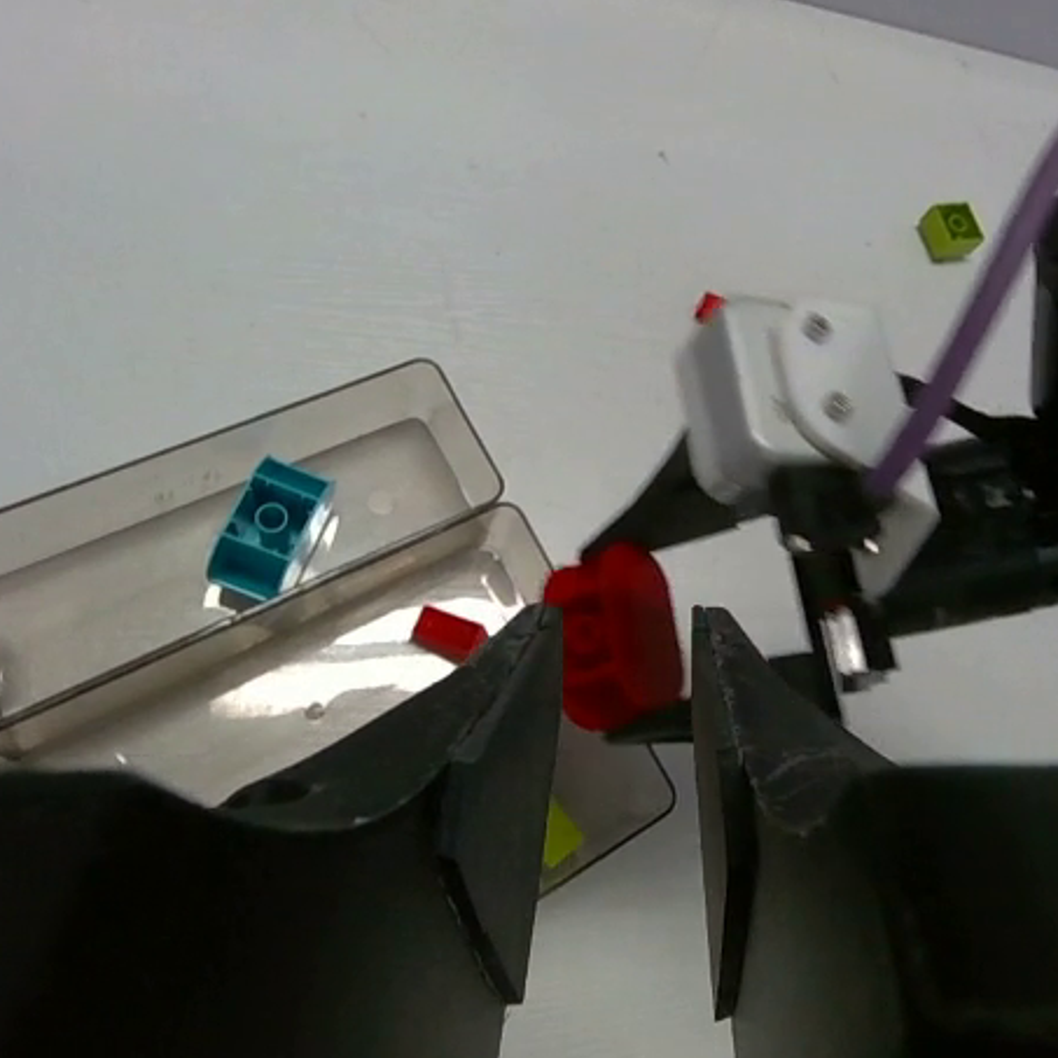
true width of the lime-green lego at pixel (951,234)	3.9 cm.
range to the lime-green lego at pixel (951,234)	62.9 cm.
